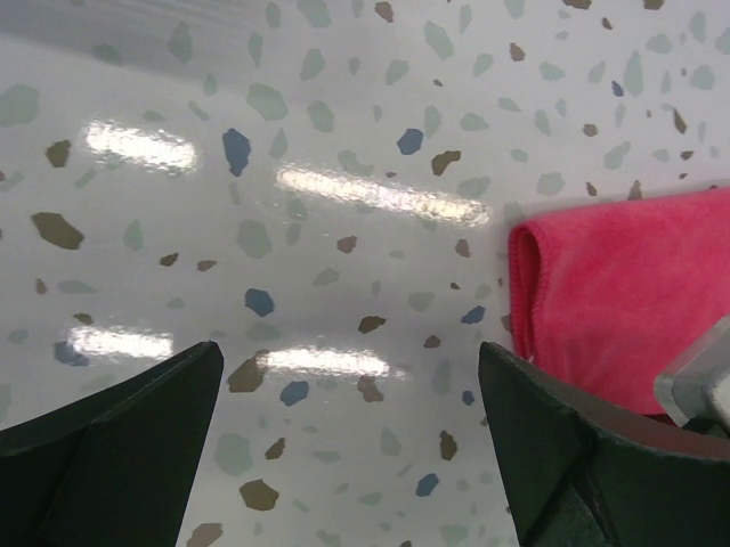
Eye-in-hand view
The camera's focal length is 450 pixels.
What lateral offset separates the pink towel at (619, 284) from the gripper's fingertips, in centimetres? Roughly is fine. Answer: Right by 16 centimetres.
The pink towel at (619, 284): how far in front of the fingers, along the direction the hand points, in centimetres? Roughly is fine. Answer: ~10 centimetres.
